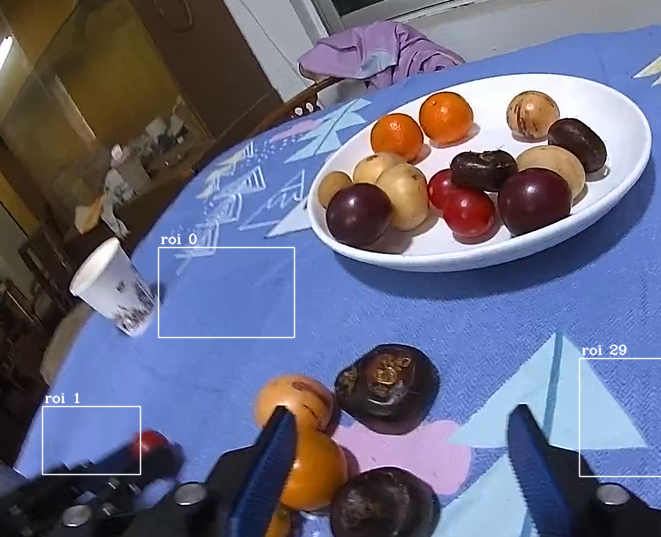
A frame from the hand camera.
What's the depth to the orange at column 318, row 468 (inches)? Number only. 6.2
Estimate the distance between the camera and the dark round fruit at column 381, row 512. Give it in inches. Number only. 5.4
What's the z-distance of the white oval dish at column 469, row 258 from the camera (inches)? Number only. 7.6
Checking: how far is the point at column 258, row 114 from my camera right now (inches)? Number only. 54.0
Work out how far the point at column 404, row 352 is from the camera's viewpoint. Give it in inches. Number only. 7.6
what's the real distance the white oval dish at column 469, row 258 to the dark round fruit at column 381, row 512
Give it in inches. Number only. 4.8
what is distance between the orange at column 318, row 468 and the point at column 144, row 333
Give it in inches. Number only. 11.9
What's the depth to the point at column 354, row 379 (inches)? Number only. 7.6
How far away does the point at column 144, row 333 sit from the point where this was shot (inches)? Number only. 15.6
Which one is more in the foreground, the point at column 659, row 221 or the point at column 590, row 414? point at column 590, row 414
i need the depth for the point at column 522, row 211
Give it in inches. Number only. 7.6
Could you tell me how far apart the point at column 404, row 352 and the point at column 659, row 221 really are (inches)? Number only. 6.8
